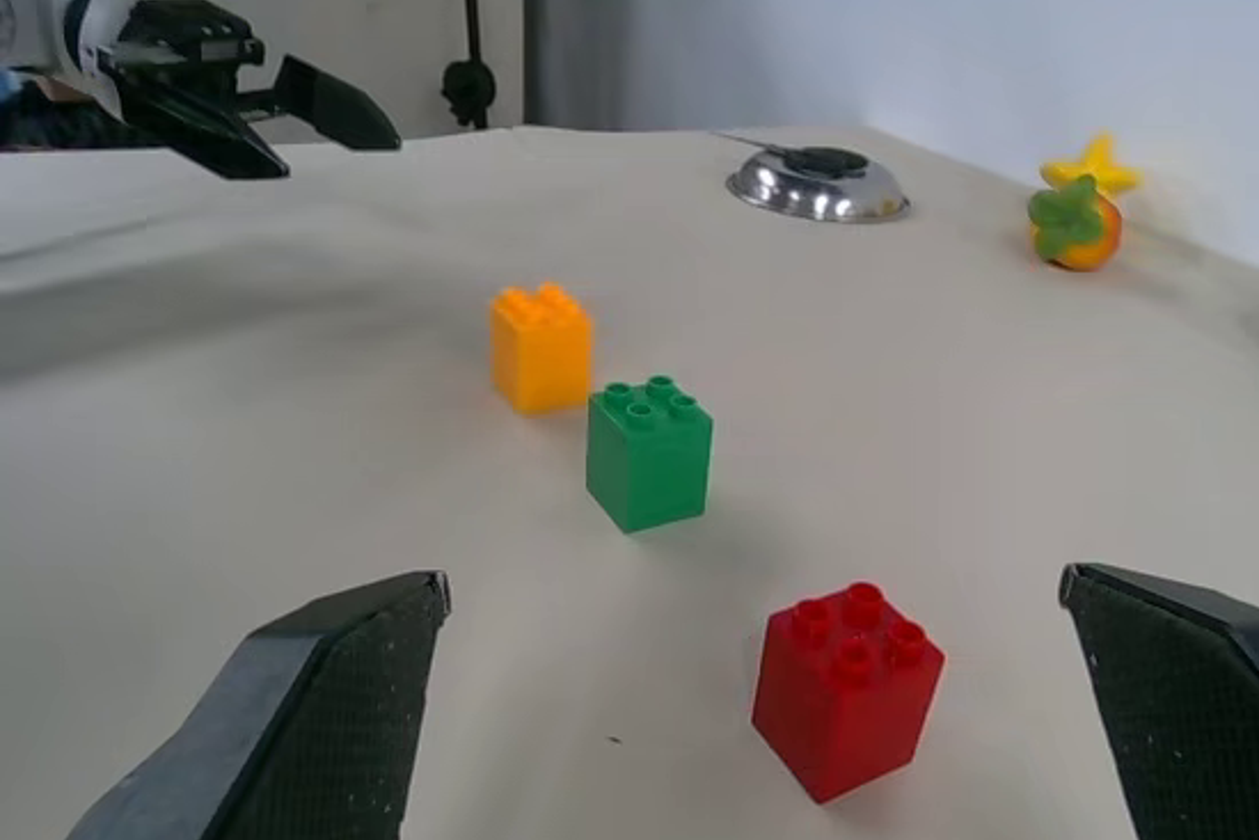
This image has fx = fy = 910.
**Question:** If this photo were converted to a disparity image with closer points shown lighter, which would be darker, the orange-yellow cube located at [541, 333] or the red cube located at [852, 671]?
A) the red cube
B) the orange-yellow cube
**Answer:** B

**Question:** If the robot visits the red cube located at [852, 671] first and then the orange-yellow cube located at [541, 333], which way does it travel between them, left or right?
A) right
B) left
**Answer:** B

**Question:** If the arm picks up the red cube located at [852, 671] and sets it down on the green cube located at [648, 458], is its sideways motion in the image rightward?
A) no
B) yes
**Answer:** A

